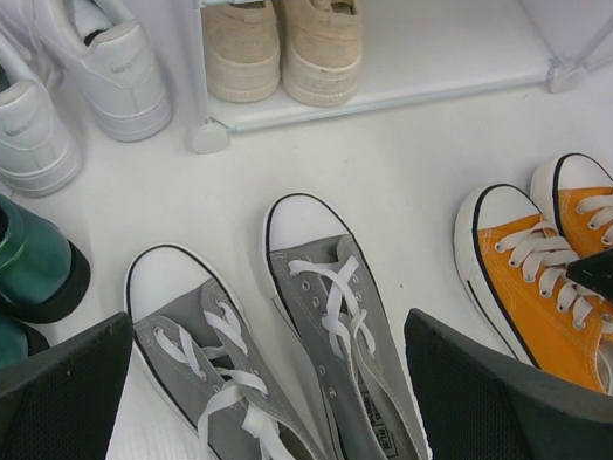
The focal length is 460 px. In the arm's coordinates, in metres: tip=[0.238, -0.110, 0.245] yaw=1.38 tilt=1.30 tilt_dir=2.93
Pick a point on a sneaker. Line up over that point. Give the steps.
Sneaker: pixel (82, 23)
Where the gripper would land: (252, 391)
Offset right in the image ≈ -0.160 m
Offset up in the image ≈ 0.326 m
Image right, in the arm's axes = (cos(yaw), sin(yaw)) = (cos(1.38), sin(1.38)) = (0.190, 0.982)
Image up, in the arm's axes = (-sin(yaw), cos(yaw)) = (-0.982, 0.190)
Move = offset right × image right + offset up × image up = -0.160 × (0.190, 0.982) + 0.326 × (-0.982, 0.190) = (-0.351, -0.095) m
New position = tip + move = (0.238, -0.110) + (-0.351, -0.095) = (-0.113, -0.205) m
Distance to move = √((-0.351)² + (-0.095)²) = 0.364 m
Lined up before the move (within 0.02 m)? 0.364 ≥ 0.02, so no
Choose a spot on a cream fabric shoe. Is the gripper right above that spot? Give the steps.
Cream fabric shoe: pixel (324, 21)
Where the gripper would land: (252, 391)
Offset right in the image ≈ 0.059 m
Offset up in the image ≈ 0.316 m
Image right, in the arm's axes = (cos(yaw), sin(yaw)) = (cos(1.38), sin(1.38)) = (0.190, 0.982)
Image up, in the arm's axes = (-sin(yaw), cos(yaw)) = (-0.982, 0.190)
Move = offset right × image right + offset up × image up = 0.059 × (0.190, 0.982) + 0.316 × (-0.982, 0.190) = (-0.299, 0.118) m
New position = tip + move = (0.238, -0.110) + (-0.299, 0.118) = (-0.061, 0.008) m
Distance to move = √((-0.299)² + 0.118²) = 0.321 m
Lined up (within 0.02 m)? 0.321 ≥ 0.02, so no
